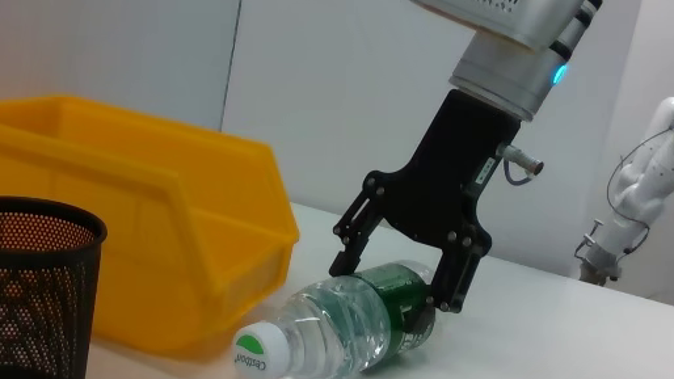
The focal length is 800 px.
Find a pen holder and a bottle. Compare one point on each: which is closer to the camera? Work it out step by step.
Pen holder: at (5, 329), depth: about 35.7 cm
Bottle: at (335, 329), depth: about 46.3 cm
Comparison: 35.7 < 46.3
Closer: pen holder
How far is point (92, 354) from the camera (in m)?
0.482
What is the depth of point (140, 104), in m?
0.755
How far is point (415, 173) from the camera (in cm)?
51.4
